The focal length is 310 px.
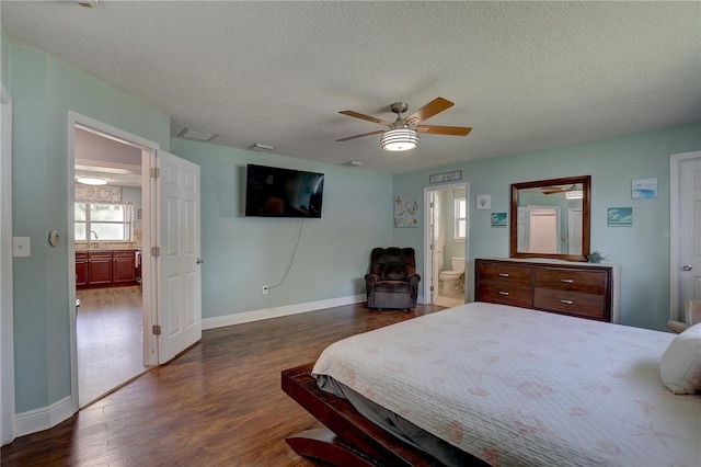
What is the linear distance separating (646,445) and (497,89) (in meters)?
2.30

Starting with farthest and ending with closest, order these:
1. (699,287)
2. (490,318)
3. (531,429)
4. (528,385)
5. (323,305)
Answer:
1. (323,305)
2. (699,287)
3. (490,318)
4. (528,385)
5. (531,429)

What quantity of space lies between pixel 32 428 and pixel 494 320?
302cm

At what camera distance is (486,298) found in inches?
165

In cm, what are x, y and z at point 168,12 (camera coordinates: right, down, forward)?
(-93, -112, 159)

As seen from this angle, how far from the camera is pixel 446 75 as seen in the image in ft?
7.18

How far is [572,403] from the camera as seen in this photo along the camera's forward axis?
1.11 m

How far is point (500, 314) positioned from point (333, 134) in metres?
2.47

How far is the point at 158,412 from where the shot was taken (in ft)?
6.99

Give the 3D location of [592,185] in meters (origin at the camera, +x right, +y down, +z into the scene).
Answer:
(2.87, -0.57, 3.71)

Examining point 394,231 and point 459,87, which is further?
point 394,231

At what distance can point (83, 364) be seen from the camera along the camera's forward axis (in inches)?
114

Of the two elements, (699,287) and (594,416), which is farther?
(699,287)

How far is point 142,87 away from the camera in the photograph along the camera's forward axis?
2395mm

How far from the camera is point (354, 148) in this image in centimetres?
408

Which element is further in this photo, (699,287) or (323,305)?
(323,305)

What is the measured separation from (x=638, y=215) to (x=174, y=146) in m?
5.30

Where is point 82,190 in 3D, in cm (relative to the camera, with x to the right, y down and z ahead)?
(-610, -99, 710)

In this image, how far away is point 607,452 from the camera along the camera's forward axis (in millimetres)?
882

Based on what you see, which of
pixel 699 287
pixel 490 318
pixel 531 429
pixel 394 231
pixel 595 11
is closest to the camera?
pixel 531 429

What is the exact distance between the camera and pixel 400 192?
232 inches

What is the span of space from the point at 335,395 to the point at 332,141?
2948 mm

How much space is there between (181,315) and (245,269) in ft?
3.93
